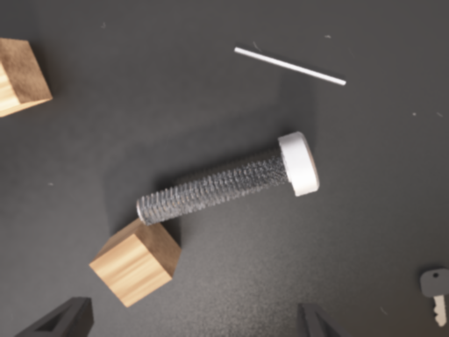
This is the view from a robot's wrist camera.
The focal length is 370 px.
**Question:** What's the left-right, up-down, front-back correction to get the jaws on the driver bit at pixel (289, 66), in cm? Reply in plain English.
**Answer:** Shift 4.8 centimetres to the right, 6.8 centimetres up and 14.3 centimetres forward.

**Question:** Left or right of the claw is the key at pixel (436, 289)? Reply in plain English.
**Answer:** Right, as far as I can tell.

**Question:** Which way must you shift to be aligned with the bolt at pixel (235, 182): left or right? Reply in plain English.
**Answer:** I'd say right.

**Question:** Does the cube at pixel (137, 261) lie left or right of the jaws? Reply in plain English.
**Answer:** Left, no doubt.

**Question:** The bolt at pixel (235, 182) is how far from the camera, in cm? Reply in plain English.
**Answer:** Maybe 23.0 centimetres.

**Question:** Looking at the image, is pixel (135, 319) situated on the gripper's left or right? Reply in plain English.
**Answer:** For pixel (135, 319), it's left.

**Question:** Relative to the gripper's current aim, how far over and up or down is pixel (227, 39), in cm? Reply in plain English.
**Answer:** Move the gripper 0.9 centimetres to the right and 8.4 centimetres up.

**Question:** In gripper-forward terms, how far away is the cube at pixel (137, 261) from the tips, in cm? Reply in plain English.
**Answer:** Around 10.5 centimetres to go.

